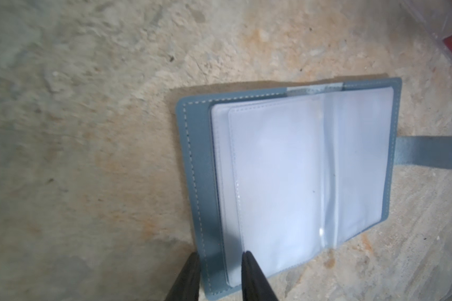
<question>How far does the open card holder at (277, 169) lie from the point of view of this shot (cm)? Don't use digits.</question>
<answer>Ten centimetres.</answer>
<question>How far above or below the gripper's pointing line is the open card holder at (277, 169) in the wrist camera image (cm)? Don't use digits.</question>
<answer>Up: four centimetres.</answer>
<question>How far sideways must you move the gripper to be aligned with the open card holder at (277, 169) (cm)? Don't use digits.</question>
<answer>Right: three centimetres.</answer>
